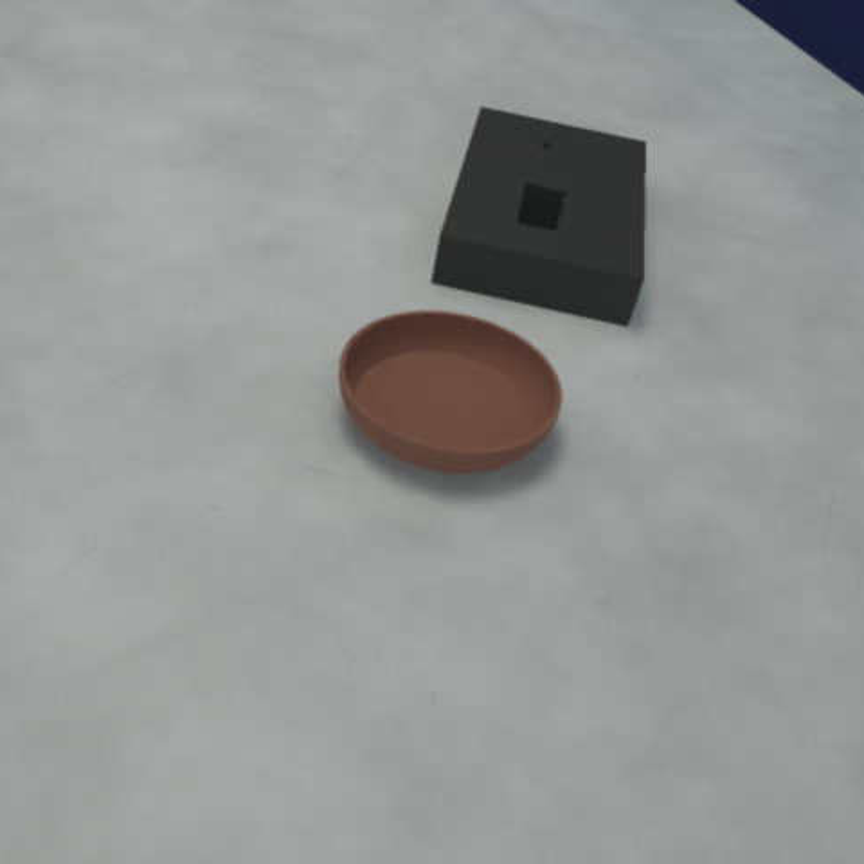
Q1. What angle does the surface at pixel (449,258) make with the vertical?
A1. 0°

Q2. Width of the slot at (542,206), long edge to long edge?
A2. 1.8 cm

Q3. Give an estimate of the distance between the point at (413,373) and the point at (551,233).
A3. 9.5 cm

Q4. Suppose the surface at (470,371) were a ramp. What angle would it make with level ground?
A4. 0°

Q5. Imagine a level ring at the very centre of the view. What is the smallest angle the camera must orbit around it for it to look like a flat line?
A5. 40°

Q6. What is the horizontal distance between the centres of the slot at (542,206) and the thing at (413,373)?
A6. 12.1 cm

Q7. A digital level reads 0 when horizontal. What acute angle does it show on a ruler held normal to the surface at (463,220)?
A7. 90°

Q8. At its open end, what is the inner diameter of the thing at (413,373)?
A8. 7.3 cm

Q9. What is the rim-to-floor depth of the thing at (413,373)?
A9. 1.4 cm

